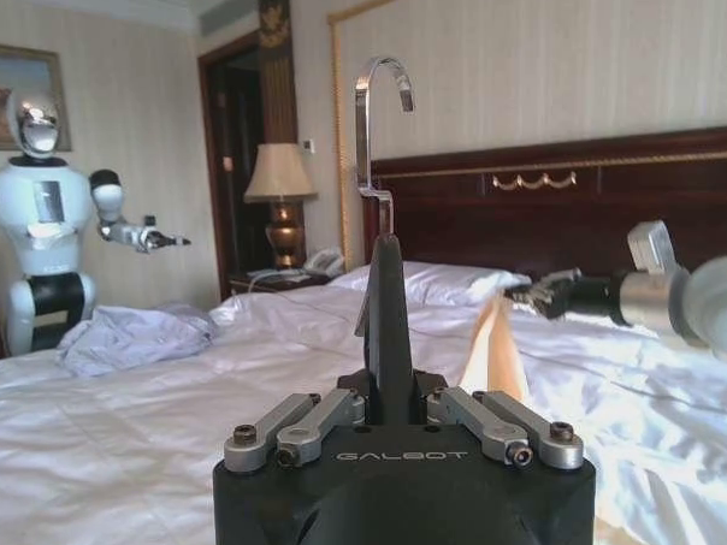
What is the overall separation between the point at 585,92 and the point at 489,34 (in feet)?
1.66

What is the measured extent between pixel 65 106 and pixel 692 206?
3.54 metres

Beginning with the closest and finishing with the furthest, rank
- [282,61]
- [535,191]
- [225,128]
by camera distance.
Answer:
1. [535,191]
2. [282,61]
3. [225,128]

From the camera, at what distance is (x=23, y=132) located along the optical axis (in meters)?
1.50

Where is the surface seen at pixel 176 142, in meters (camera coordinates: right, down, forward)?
(-1.438, -1.000, 3.629)

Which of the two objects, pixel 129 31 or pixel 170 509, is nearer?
pixel 170 509

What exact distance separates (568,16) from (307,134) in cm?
159.8

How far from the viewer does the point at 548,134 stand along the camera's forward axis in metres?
1.91

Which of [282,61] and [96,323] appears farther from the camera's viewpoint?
[282,61]

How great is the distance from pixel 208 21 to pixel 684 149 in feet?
10.68

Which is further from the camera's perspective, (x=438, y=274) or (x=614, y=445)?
(x=438, y=274)

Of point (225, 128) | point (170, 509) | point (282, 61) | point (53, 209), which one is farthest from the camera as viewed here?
point (225, 128)

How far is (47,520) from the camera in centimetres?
66.1

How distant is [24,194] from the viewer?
1.54 m

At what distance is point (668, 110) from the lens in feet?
5.31

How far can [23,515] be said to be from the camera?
0.68m

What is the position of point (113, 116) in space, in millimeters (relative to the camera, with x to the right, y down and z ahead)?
(-1753, -1099, 3304)

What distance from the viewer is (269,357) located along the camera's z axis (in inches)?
52.36

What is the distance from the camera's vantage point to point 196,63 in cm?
367.3

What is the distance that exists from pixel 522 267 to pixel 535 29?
962 millimetres

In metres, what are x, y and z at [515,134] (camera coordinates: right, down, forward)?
(0.644, -0.586, 2.005)

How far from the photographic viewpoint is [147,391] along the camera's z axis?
112.4 cm

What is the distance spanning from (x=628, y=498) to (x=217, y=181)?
363.6cm
